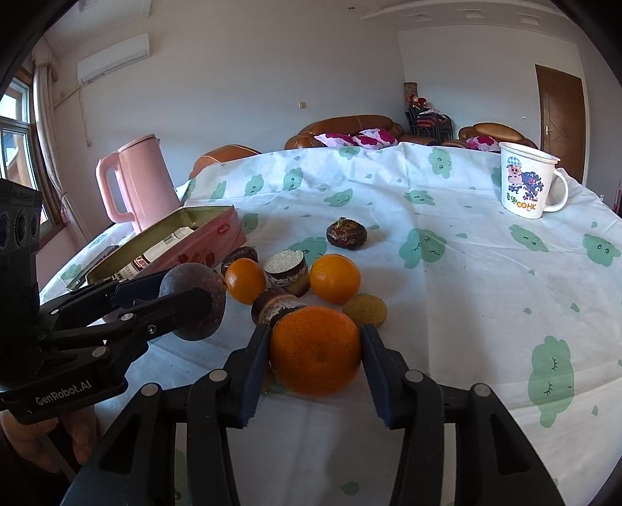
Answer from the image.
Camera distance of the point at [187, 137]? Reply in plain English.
The camera is 1.919 metres from the point at [187, 137].
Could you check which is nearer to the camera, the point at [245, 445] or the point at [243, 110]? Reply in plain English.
Looks like the point at [245, 445].
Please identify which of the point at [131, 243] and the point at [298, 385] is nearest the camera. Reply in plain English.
The point at [298, 385], it seems.
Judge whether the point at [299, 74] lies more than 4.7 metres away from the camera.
No.
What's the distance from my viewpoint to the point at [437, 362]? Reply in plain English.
Somewhere near 0.116 metres.
